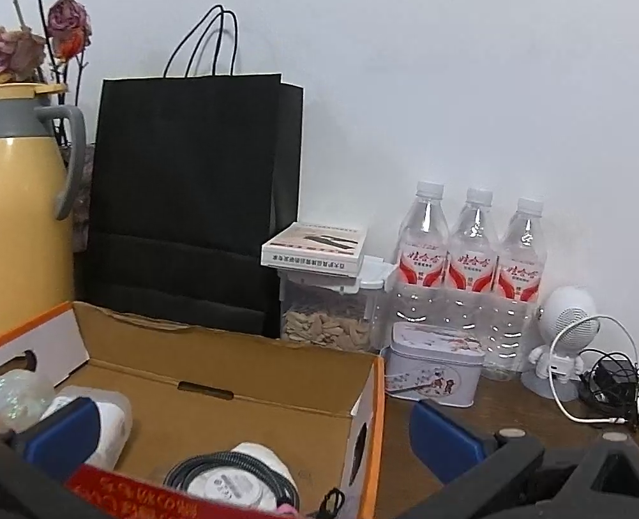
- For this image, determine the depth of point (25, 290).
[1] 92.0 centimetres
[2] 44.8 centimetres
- 2
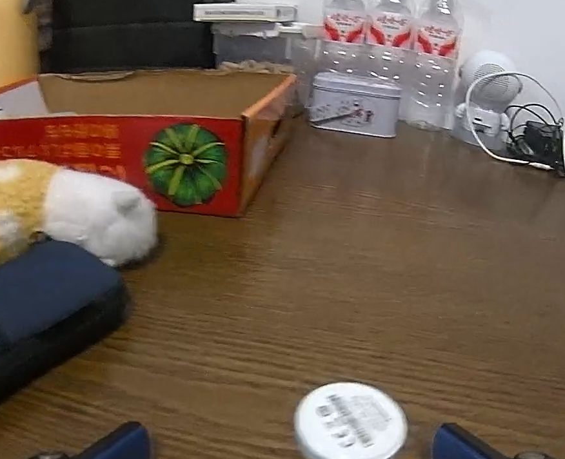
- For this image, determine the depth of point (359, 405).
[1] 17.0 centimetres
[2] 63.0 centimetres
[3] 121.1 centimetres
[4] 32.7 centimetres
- 1
